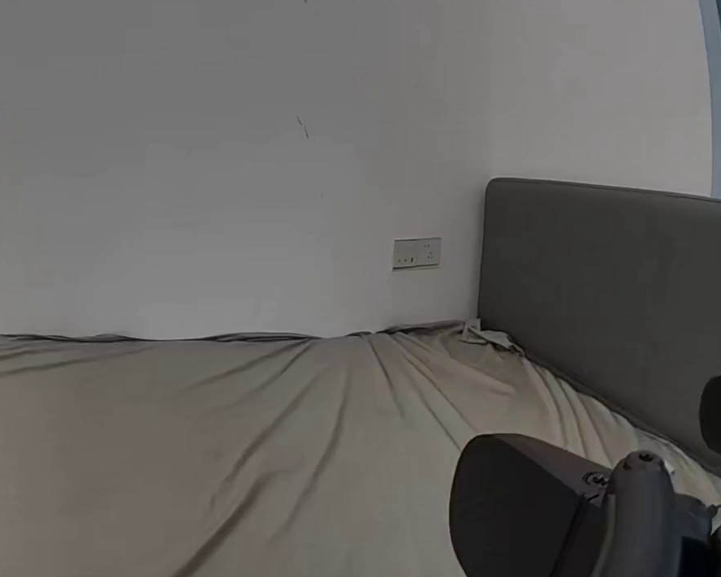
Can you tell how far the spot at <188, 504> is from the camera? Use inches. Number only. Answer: 26.7
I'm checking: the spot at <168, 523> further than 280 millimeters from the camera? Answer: Yes.
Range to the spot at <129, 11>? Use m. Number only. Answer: 1.010
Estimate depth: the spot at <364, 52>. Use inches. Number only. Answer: 51.3
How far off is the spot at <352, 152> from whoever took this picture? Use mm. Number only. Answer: 1368
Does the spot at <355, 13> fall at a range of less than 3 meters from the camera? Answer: Yes.
